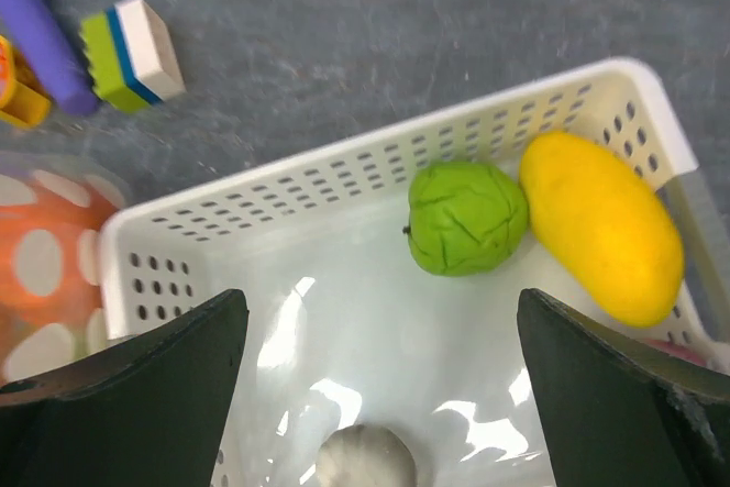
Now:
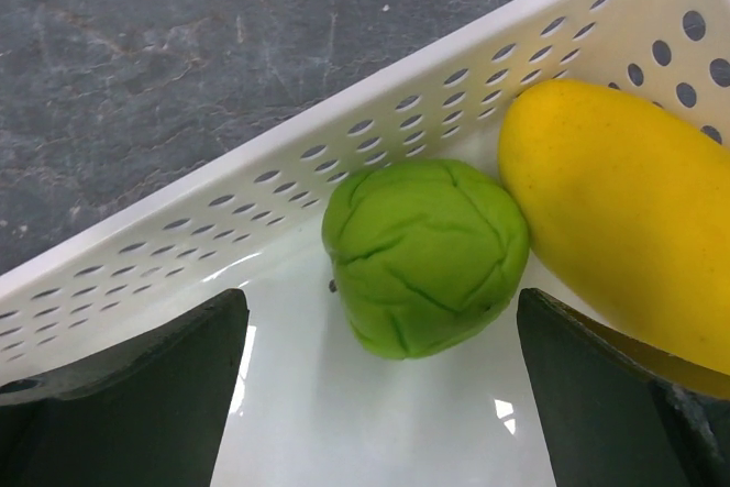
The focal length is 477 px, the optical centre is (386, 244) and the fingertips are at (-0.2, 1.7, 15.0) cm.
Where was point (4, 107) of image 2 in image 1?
[219, 95]
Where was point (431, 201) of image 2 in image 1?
[476, 180]
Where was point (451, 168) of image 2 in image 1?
[490, 167]
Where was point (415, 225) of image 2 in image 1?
[465, 189]
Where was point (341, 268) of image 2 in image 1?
[418, 210]
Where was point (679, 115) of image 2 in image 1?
[624, 160]
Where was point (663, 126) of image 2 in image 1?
[604, 161]
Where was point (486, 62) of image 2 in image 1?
[517, 111]
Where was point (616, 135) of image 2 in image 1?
[580, 162]
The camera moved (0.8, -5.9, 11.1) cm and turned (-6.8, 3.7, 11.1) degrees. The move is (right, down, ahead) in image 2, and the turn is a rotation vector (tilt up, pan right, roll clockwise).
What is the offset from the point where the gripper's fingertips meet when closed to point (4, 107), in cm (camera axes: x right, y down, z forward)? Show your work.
In image 1: (219, 95)
Lens distortion: small
Corrected for the turn = (219, 95) rotated by (6.8, -3.7, -11.1) degrees = (142, 67)
Parallax in x = 142 − 4 = 138 px
Pixels from centre = 142 − 386 = -244 px
Depth = (focal length × move right − pixels from centre × move ahead) / parallax = (477 × 0.8 − (-244) × 11.1) / 138 = (381.6 − (-2708.4)) / 138 = 3090 / 138 = 22.4 cm
Right of the camera ≈ -18.2 cm
Down from the camera ≈ -6.5 cm
From the fingertips = (right, down, depth) − fingertips = (-18.2, -6.5, 22.4) − (-0.2, 1.7, 15.0) = (-18.0, -8.2, 7.4) cm
Would the fingertips close on that exact spot? no
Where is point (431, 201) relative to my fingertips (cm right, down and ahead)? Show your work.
In image 1: (476, 180)
Lens distortion: small
Corrected for the turn = (476, 180) rotated by (6.8, -3.7, -11.1) degrees = (427, 109)
Parallax in y = 109 − 201 = -92 px
Pixels from centre = 109 − 244 = -135 px
Depth = (focal length × move down − pixels from centre × move ahead) / parallax = (477 × (-5.9) − (-135) × 11.1) / (-92) = (-2814.3 − (-1498.5)) / (-92) = -1315.8 / (-92) = 14.3 cm
Right of the camera = (x − centre x) × depth / focal length = (431 − 386) × 14.3 / 477 = 1.3 cm
Down from the camera = (y − centre y) × depth / focal length = (201 − 244) × 14.3 / 477 = -1.3 cm
From the fingertips = (right, down, depth) − fingertips = (1.3, -1.3, 14.3) − (-0.2, 1.7, 15.0) = (1.5, -3.0, -0.7) cm
Would the fingertips close on that exact spot? no
